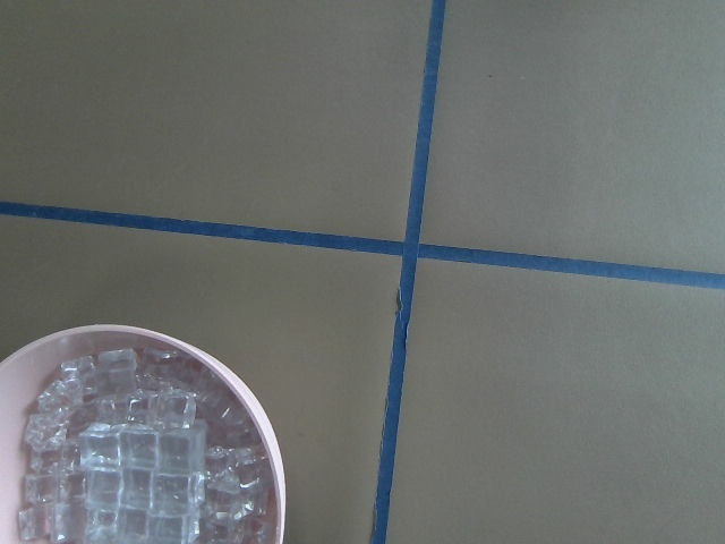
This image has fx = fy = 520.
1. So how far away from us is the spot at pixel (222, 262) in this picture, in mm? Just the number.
390
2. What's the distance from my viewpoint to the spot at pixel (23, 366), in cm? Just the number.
30.7
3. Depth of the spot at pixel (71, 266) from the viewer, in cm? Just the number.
39.9
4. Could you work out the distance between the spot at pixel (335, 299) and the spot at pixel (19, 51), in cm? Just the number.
32.3
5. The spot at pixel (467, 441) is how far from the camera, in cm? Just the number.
36.7
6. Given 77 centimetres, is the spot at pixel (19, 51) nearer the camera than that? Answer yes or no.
yes
